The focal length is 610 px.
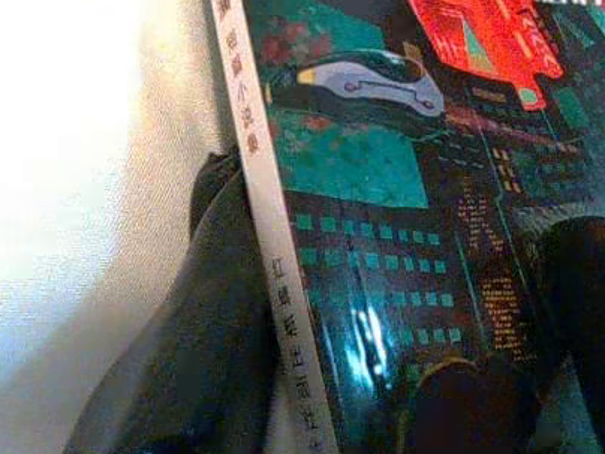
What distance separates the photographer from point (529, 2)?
0.386ft

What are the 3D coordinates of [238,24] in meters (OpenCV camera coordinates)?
(-0.009, -0.029, 0.088)

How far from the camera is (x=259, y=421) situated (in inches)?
2.95

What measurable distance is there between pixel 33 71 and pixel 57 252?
0.031 metres

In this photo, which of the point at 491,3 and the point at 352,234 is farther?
the point at 491,3

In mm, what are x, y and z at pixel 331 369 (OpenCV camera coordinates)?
(4, 17, 75)

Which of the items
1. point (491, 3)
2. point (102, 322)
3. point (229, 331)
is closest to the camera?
point (229, 331)

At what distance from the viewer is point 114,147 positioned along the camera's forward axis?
0.322 feet

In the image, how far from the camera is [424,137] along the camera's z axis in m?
0.094

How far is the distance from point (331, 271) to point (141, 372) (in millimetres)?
26

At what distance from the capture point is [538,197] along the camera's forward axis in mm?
101

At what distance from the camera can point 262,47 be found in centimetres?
8.6

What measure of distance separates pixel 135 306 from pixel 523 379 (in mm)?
56

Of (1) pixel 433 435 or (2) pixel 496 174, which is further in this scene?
(2) pixel 496 174

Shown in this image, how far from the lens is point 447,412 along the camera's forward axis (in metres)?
0.079

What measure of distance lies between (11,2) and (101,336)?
0.187ft

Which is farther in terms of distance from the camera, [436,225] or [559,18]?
[559,18]

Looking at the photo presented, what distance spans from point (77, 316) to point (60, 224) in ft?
0.046

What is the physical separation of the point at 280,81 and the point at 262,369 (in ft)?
0.127

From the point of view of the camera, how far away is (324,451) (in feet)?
0.240

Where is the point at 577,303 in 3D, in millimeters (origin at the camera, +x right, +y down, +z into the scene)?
(39, 11, 85)

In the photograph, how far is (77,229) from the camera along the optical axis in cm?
9.1

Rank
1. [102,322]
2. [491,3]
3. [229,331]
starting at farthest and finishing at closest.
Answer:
[491,3]
[102,322]
[229,331]
